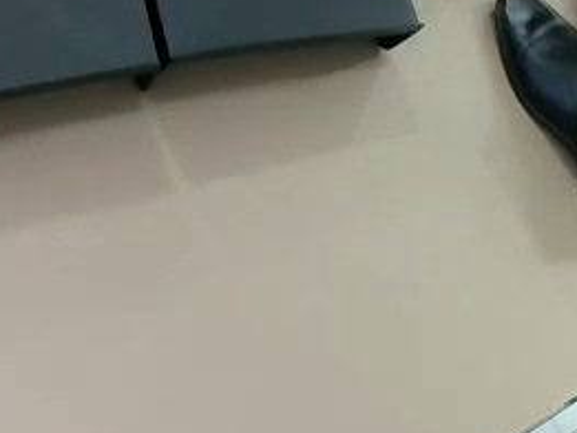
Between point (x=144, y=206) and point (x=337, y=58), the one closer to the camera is point (x=144, y=206).
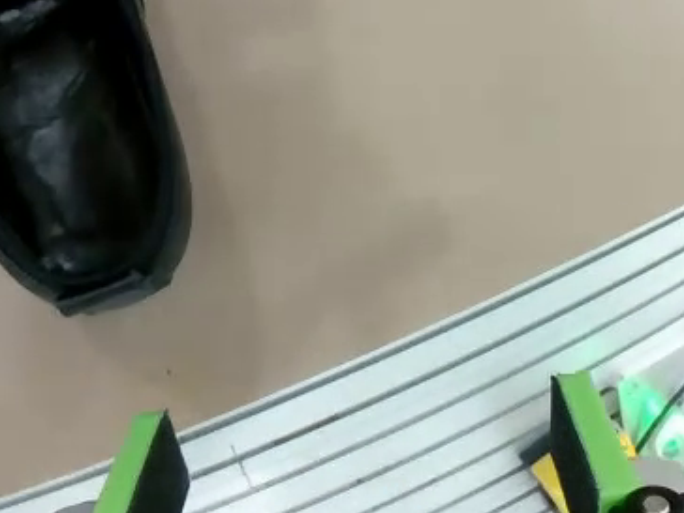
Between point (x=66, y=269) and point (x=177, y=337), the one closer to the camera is point (x=66, y=269).
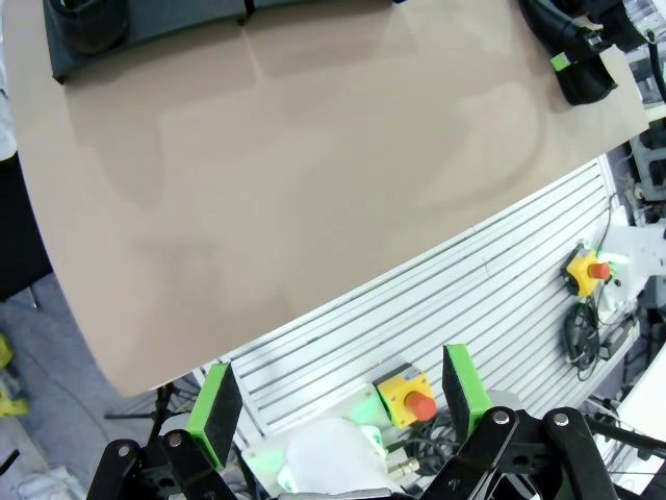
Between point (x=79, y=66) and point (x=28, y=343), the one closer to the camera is point (x=79, y=66).
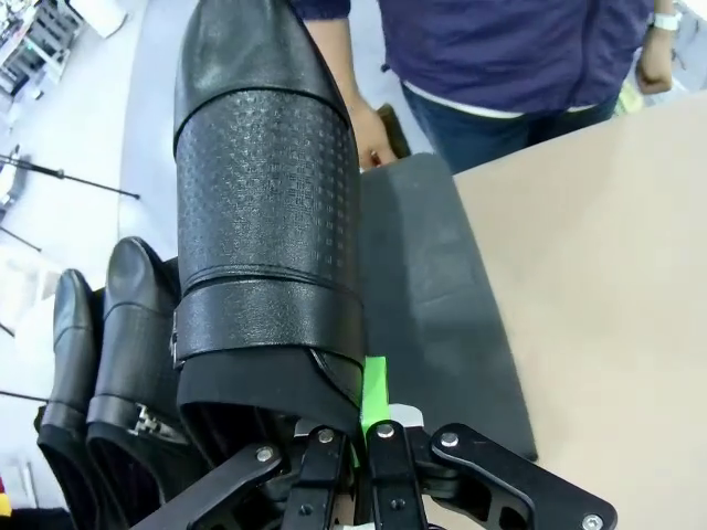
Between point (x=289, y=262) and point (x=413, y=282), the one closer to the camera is point (x=289, y=262).
